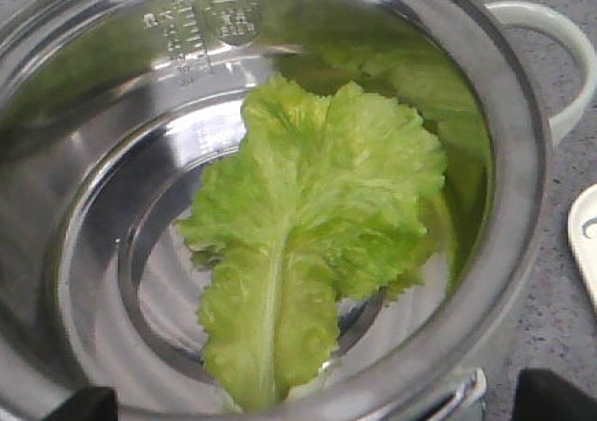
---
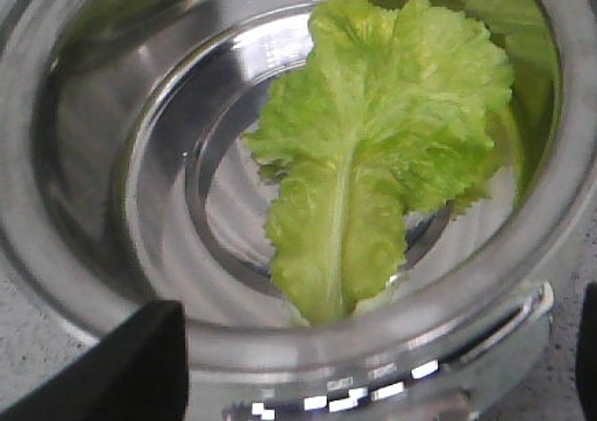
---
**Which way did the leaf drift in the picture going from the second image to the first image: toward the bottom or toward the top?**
Toward the bottom

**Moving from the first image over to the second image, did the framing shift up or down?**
Down

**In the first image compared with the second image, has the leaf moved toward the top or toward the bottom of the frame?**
Toward the bottom

